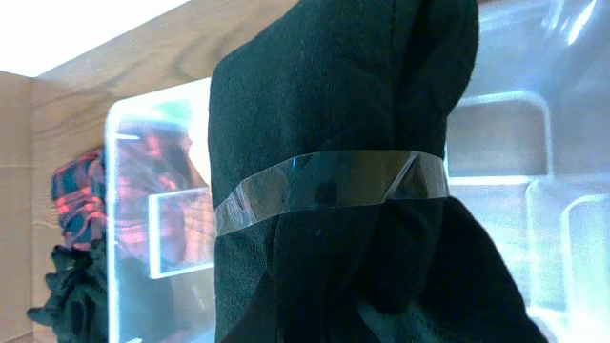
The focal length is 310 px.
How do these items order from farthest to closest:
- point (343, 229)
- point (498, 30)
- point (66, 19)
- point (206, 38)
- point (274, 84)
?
point (66, 19), point (206, 38), point (498, 30), point (274, 84), point (343, 229)

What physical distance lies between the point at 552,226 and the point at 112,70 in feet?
2.13

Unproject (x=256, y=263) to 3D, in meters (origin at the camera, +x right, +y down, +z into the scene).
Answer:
(-0.014, 0.029, 0.097)

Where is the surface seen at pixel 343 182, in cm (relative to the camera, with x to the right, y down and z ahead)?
(1.1, 0.3, 8.3)

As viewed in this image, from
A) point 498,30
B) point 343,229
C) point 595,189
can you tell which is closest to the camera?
point 343,229

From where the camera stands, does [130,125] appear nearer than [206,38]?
Yes

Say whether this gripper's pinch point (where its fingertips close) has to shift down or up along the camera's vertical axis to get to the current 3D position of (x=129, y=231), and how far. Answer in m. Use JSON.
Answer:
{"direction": "down", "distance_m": 0.027}

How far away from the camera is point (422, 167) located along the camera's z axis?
92mm

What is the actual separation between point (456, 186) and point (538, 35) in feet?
0.44

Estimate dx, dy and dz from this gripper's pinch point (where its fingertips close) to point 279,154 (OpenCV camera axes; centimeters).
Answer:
(-0.7, -4.0, 0.3)

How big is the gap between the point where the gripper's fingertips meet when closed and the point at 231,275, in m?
0.03

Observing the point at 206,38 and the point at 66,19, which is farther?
the point at 66,19

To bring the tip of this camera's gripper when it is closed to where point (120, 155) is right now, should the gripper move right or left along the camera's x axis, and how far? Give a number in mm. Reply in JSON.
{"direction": "left", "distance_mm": 182}

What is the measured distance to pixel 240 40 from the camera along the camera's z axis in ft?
1.30

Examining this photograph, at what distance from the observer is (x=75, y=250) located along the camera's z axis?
1.779ft

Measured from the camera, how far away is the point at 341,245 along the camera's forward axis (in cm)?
7.9

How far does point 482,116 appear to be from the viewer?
0.828 ft

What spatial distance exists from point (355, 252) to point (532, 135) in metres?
0.23

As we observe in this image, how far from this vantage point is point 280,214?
8.7 cm

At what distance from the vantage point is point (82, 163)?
1.675ft

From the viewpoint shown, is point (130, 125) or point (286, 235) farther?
point (130, 125)

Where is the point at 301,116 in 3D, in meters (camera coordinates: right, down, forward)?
(0.000, -0.016, 0.092)

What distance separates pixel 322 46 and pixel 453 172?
0.707 feet

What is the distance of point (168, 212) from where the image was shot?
13.56 inches

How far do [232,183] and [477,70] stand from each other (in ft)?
0.81

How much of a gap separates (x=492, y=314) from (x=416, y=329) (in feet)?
0.07

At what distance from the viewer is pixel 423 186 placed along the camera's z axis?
91 mm
